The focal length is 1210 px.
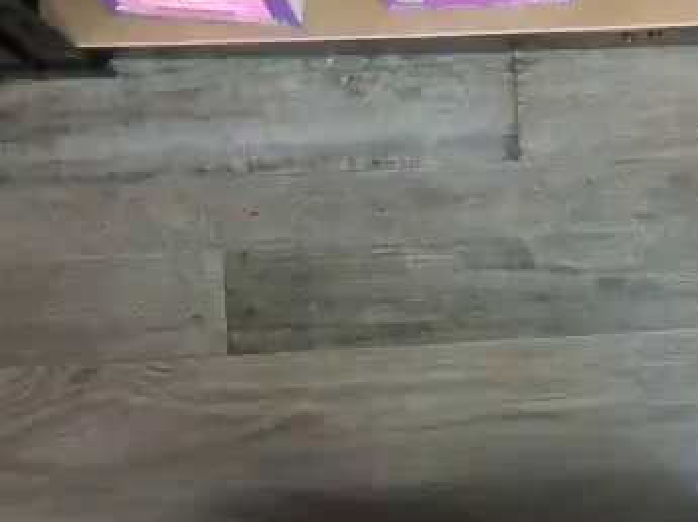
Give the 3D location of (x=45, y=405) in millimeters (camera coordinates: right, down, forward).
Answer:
(-238, 115, 990)

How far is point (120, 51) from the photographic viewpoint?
1016mm

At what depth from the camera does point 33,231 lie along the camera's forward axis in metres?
1.007

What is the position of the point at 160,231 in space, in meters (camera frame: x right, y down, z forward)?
(-0.149, -0.023, 0.996)

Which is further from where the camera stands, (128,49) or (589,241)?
(128,49)

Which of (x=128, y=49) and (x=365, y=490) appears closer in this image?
(x=365, y=490)

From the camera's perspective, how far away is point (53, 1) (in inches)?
37.38

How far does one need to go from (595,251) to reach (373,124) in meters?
0.205

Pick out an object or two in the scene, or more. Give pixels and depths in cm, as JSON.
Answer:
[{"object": "grey wood-plank floor", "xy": [472, 298], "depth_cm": 95.9}]

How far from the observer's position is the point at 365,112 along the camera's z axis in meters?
0.989

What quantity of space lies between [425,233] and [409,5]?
17.6cm

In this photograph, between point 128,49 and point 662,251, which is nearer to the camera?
point 662,251

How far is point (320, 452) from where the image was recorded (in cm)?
96.0

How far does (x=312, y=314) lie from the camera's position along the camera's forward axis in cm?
97.3

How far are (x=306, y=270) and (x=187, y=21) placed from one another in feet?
0.677

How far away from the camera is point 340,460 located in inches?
37.66

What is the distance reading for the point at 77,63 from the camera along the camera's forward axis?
3.237 feet

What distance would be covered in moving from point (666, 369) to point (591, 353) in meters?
0.060
